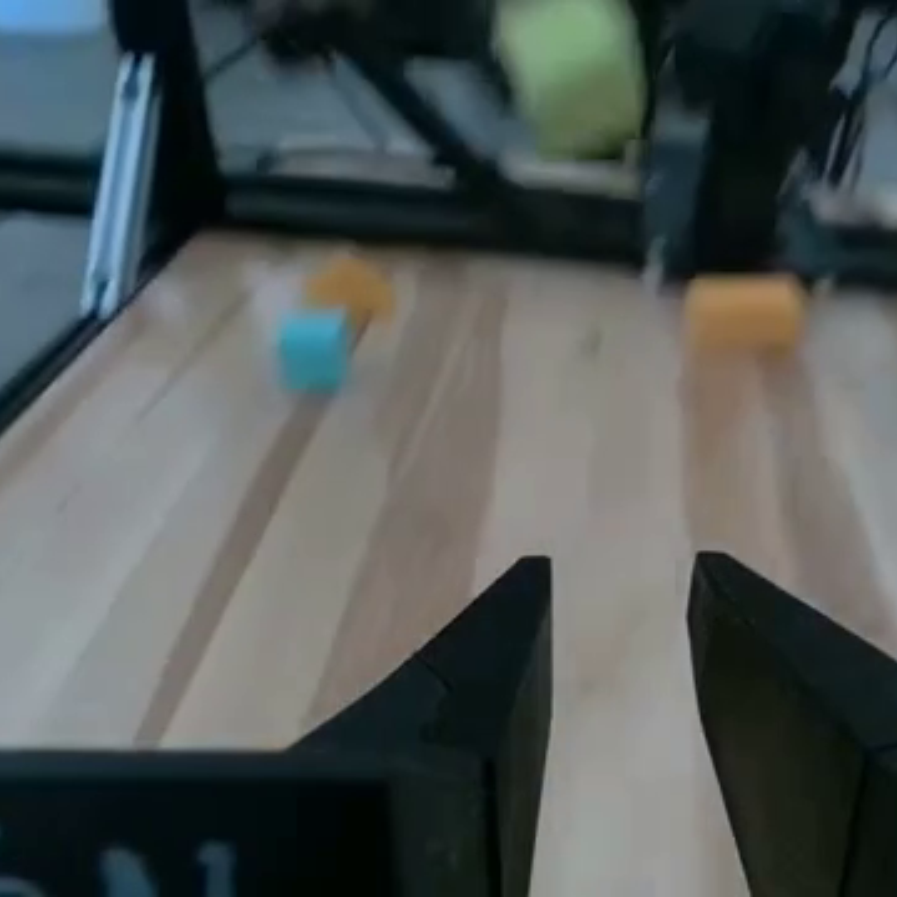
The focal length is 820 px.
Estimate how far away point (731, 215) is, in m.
0.502
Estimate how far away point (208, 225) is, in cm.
54.4
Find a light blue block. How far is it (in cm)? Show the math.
Position in the image: (312, 340)
Endpoints: (312, 310), (312, 389)
Span in the image = 389 - 310 = 79 px
True span ≈ 4.0 cm
Depth = focal length · true span / span in the image = 820 · 4.0 / 79 = 41.5 cm
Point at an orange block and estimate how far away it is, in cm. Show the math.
Position in the image: (743, 307)
Endpoints: (686, 312), (803, 312)
Span in the image = 803 - 686 = 117 px
True span ≈ 6.8 cm
Depth = focal length · true span / span in the image = 820 · 6.8 / 117 = 47.7 cm
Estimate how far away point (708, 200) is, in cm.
50.1
